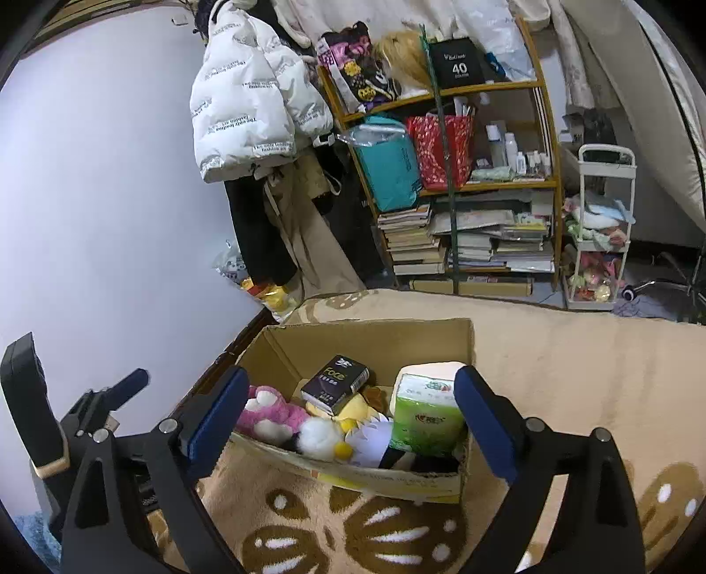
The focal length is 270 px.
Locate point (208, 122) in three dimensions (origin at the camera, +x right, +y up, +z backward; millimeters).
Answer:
(-384, 458, -553)

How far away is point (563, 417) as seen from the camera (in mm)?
201

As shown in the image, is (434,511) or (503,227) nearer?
(434,511)

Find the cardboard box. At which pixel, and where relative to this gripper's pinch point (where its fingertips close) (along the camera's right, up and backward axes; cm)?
[287, 348], offset (-8.4, -3.5, -21.0)

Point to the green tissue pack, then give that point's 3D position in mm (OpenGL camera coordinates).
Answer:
(426,415), at (50, -82, -165)

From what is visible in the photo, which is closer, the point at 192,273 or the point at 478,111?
the point at 478,111

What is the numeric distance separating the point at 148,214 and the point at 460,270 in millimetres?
1241

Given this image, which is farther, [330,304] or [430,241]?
[430,241]

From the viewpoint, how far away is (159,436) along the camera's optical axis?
60mm

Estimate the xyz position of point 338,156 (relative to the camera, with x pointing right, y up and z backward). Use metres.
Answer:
(-0.054, 0.566, -1.031)

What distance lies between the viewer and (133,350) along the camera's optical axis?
2.620 feet

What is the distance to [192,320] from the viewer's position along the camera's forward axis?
1.02 meters

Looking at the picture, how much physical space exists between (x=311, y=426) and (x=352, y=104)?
2.997 ft

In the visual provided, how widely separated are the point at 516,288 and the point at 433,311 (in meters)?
0.70

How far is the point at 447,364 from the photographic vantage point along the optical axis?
25.4 cm

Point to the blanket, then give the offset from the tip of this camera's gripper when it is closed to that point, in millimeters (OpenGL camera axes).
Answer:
(573,375), offset (260, -61, -101)

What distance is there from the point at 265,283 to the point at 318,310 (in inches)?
23.62

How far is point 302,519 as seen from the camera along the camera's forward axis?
21.1 centimetres

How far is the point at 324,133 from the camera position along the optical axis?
0.77 meters

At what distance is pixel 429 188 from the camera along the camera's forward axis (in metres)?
0.84
